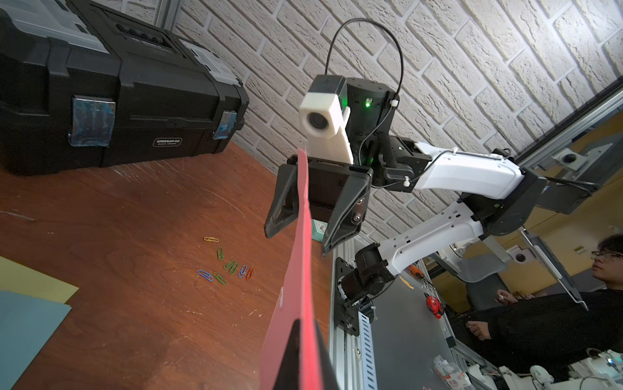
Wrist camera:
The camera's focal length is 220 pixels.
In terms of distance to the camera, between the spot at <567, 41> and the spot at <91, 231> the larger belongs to the spot at <567, 41>.
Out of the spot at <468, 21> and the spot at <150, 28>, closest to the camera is the spot at <150, 28>.
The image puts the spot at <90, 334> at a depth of twenty-five centimetres.
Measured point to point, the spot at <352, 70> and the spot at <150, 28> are forty-six centimetres apart.
